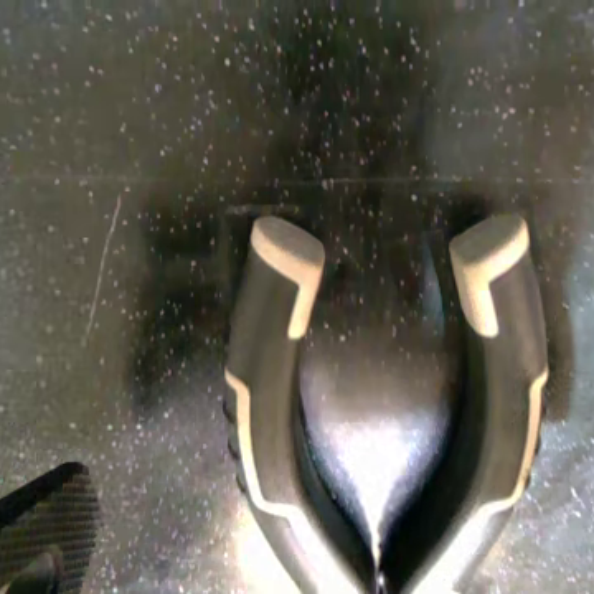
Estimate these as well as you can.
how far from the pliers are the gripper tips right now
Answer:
About 2.3 centimetres from the pliers.
